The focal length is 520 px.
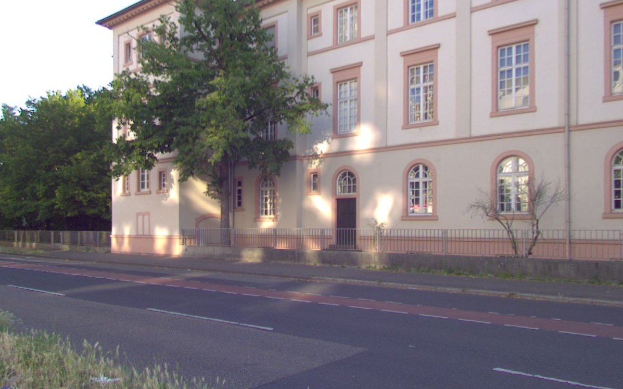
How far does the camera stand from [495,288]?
13784 mm

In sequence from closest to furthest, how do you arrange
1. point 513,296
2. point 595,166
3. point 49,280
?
point 513,296, point 49,280, point 595,166

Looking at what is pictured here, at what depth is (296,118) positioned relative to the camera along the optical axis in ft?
72.5

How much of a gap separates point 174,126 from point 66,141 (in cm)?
1621

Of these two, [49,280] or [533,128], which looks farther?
[533,128]

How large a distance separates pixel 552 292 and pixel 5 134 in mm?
35136

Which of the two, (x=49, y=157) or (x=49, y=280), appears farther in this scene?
(x=49, y=157)

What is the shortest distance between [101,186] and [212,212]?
1005 centimetres

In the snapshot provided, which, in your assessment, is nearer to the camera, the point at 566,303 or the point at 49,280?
the point at 566,303

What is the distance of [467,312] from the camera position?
9.96 m

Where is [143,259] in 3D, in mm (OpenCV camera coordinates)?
(-8256, 3105, 24694)

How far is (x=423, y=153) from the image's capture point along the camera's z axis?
2203 cm

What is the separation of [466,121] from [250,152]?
898 cm

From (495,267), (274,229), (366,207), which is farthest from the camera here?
(274,229)

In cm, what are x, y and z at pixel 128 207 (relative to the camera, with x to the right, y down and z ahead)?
(-986, 68, 2700)

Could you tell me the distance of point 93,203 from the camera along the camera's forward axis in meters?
32.4

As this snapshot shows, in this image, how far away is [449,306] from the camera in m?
11.1

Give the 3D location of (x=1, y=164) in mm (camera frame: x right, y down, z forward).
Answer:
(-20959, -2016, 32976)

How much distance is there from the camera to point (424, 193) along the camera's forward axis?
22.4 m

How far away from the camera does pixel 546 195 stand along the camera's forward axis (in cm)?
1935

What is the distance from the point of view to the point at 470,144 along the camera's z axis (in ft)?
68.9

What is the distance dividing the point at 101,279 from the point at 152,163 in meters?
8.92

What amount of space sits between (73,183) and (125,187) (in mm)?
5610
